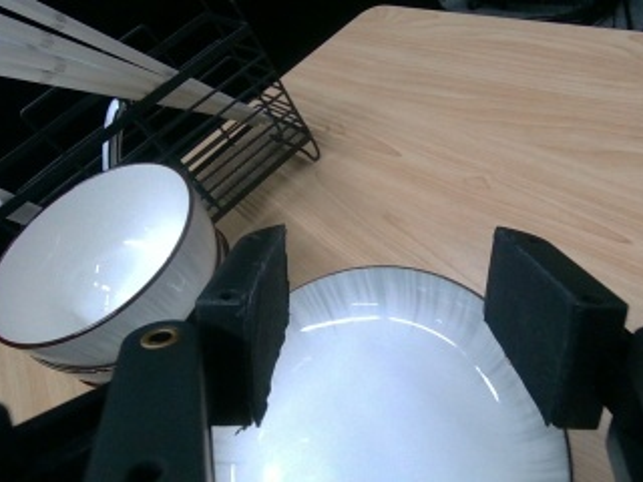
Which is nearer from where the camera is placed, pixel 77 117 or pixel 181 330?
pixel 181 330

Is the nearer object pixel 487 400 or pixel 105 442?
pixel 105 442

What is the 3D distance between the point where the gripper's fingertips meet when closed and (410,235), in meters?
0.193

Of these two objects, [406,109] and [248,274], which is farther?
[406,109]

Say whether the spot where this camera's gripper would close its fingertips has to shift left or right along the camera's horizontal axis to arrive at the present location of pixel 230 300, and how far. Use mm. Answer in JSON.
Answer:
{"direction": "left", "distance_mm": 30}

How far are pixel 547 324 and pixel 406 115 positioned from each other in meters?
0.334

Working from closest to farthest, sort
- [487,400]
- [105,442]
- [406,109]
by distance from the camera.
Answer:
[105,442], [487,400], [406,109]

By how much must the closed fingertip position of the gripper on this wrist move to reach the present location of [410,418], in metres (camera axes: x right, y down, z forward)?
(0.029, 0.081, 0.101)

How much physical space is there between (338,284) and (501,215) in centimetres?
11.8

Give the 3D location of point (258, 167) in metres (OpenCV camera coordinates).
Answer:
(-0.056, -0.066, 0.395)

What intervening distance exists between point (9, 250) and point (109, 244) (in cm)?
4.9

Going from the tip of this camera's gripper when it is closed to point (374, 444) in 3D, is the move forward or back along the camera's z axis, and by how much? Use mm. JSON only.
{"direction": "forward", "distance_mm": 102}

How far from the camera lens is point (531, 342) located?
0.271ft

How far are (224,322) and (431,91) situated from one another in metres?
0.372

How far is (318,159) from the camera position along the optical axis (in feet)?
1.294

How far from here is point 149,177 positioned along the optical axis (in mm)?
253

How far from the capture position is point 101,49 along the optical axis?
0.252m

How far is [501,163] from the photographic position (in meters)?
0.307

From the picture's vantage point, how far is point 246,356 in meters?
0.073

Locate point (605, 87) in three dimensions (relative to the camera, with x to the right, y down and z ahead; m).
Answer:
(0.212, -0.114, 0.311)

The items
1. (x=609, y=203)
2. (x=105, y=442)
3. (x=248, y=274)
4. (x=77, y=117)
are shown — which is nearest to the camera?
(x=105, y=442)

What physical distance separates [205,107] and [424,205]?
16.9 cm

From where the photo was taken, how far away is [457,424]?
0.201 metres

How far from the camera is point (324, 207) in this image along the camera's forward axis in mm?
353

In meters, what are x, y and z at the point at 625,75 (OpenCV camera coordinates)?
(0.227, -0.123, 0.310)

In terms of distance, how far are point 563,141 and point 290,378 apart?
0.243m

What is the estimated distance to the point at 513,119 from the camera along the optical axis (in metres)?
0.329
